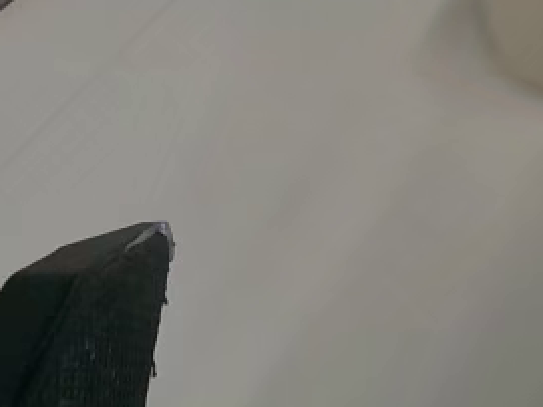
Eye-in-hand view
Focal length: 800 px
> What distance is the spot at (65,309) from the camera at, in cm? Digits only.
7.4
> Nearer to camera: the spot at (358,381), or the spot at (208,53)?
spot at (358,381)
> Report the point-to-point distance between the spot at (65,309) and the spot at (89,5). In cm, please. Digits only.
29.1
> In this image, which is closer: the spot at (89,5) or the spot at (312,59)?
spot at (312,59)
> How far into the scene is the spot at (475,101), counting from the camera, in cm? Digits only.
25.9
